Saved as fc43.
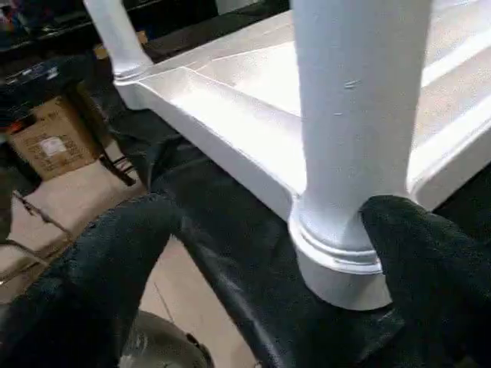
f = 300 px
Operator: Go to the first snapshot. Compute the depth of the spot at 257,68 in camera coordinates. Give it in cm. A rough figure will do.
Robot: 39 centimetres
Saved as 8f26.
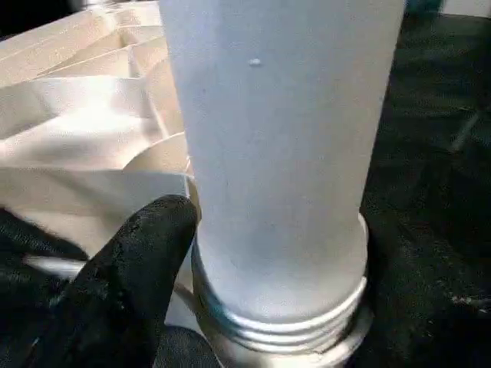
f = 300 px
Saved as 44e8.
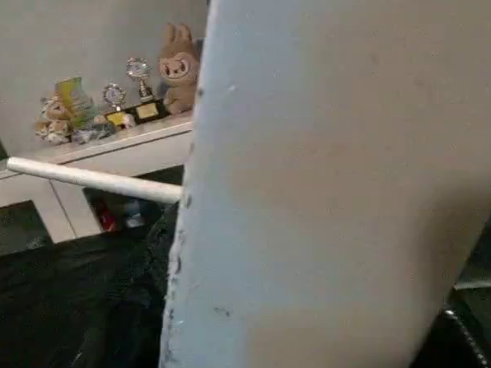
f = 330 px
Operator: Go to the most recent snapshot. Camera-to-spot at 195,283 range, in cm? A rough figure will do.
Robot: 6 centimetres
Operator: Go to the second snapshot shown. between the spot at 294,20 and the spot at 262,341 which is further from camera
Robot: The spot at 262,341
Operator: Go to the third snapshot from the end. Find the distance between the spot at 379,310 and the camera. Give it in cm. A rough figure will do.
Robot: 14 centimetres
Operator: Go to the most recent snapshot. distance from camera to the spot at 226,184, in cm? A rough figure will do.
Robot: 5 centimetres
